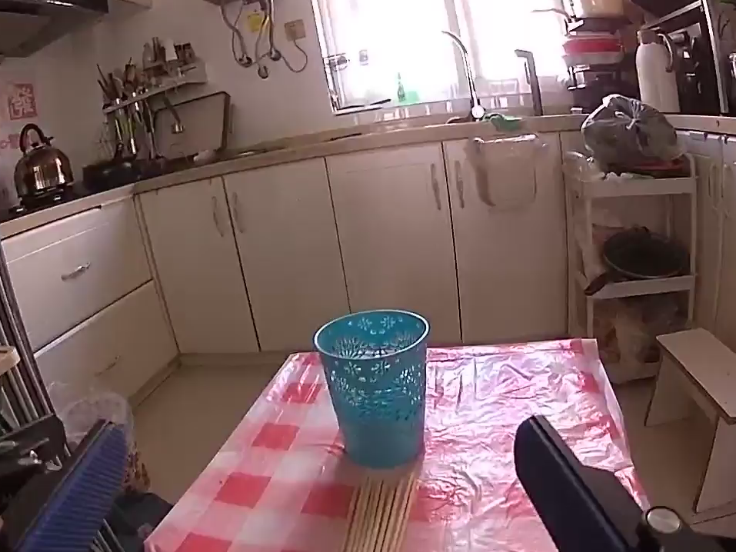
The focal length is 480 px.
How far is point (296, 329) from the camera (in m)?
1.70
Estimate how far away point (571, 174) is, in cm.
117.2
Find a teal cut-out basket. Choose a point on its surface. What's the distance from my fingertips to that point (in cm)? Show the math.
Where the fingertips would meet: at (324, 422), depth ≈ 12.9 cm
Teal cut-out basket: at (391, 393), depth ≈ 49.3 cm
Ahead = object depth - fingertip depth = 49.3 - 12.9 = 36.4 cm
Right of the fingertips ≈ 7.4 cm
Down from the fingertips ≈ 7.1 cm
Total distance = sqrt(ahead^2 + right^2 + down^2) = sqrt(36.4^2 + 7.4^2 + 7.1^2) = 37.8 cm
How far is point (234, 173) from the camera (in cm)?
155.2
